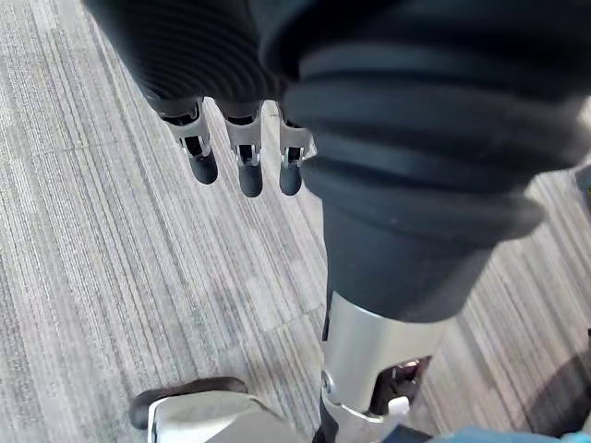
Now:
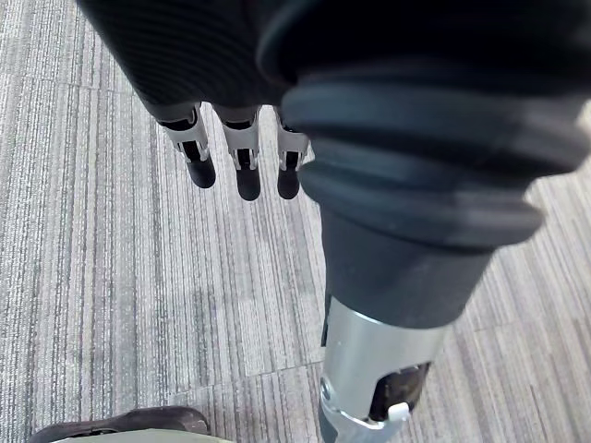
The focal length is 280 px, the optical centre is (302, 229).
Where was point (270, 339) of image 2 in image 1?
[275, 301]
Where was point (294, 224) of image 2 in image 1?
[273, 208]
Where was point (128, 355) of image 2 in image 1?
[180, 338]
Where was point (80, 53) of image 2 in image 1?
[61, 121]
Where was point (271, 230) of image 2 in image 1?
[256, 218]
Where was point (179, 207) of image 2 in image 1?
[180, 222]
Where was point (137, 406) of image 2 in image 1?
[196, 371]
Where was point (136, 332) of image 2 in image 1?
[179, 322]
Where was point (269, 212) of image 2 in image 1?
[250, 204]
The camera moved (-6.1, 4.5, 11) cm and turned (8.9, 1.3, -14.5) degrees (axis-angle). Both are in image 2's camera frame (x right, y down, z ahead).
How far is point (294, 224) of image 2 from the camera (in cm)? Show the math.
In image 1: (273, 208)
Lens distortion: small
Without the rotation = (273, 208) rotated by (-8.9, -1.3, 14.5) degrees = (267, 244)
Shift in x = 267 - 294 = -27 px
Pixels from centre = 267 - 302 = -35 px
Depth = (focal length · move right - pixels from centre · move ahead) / shift = (280 · (-6.1) - (-35) · 11) / (-27) = (-1708 - (-385)) / (-27) = -1323 / (-27) = 49.0 cm
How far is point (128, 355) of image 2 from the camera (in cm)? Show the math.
In image 1: (180, 338)
Lens distortion: small
Without the rotation = (180, 338) rotated by (-8.9, -1.3, 14.5) degrees = (133, 354)
Shift in x = 133 - 128 = 5 px, too small to triangulate
Estimated depth ≈ 33.4 cm
